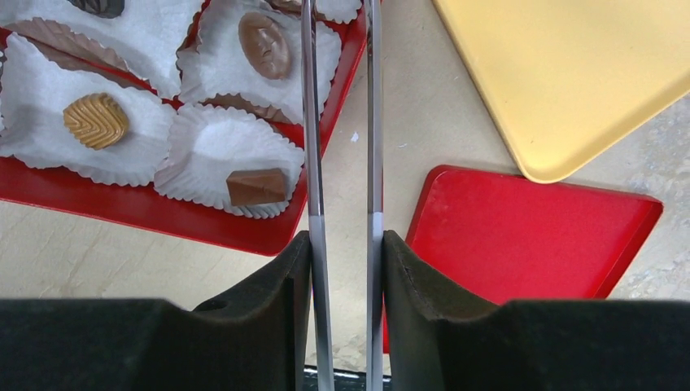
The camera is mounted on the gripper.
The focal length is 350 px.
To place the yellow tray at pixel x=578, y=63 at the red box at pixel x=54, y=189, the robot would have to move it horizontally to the left in the image.
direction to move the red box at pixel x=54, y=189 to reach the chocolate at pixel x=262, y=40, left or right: right
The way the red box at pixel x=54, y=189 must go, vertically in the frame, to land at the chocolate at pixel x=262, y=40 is up.
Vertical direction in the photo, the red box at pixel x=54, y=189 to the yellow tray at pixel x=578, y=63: up.
